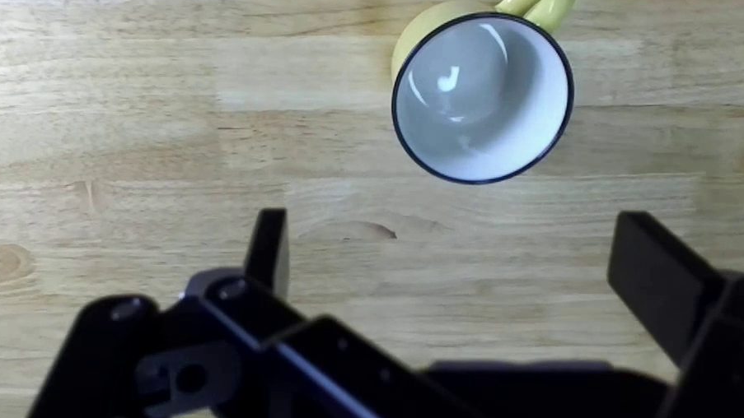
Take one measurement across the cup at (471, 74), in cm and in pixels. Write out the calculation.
Real size ≈ 9.5 cm
Opposite edges: (391, 72), (572, 78)
Size in the image = √((572 − 391)² + (78 − 72)²) = 181 px
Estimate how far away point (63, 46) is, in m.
0.399
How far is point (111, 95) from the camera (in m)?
0.411
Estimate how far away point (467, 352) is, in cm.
49.3
